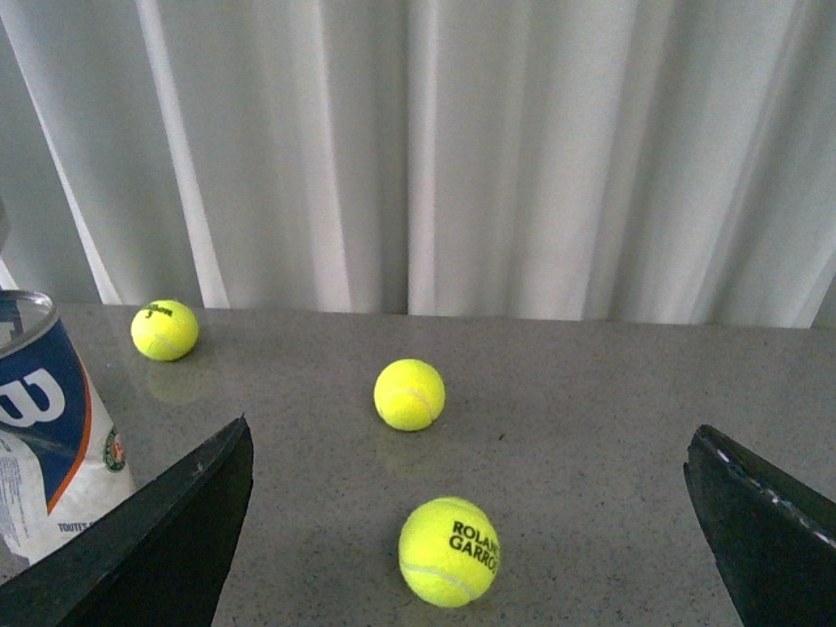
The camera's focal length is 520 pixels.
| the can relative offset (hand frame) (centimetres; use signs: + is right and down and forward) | [-20.0, 14.2, 12.4] |
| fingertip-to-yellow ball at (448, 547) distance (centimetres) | 25.5 |
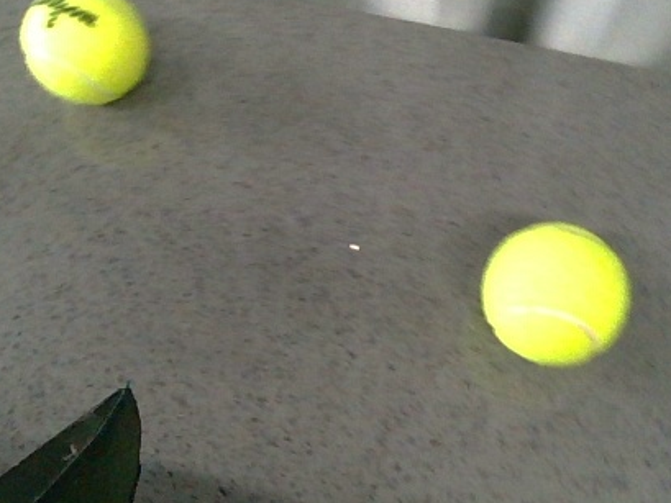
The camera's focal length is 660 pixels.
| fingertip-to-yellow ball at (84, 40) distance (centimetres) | 33.7 |
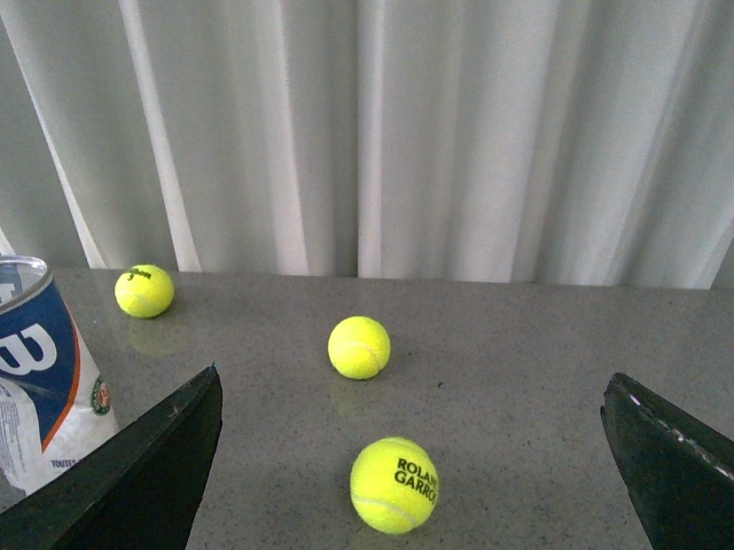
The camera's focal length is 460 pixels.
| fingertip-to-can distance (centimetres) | 27.5 |
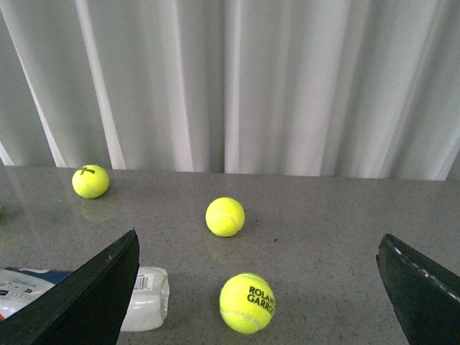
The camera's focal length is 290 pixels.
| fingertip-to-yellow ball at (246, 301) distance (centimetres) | 25.7 |
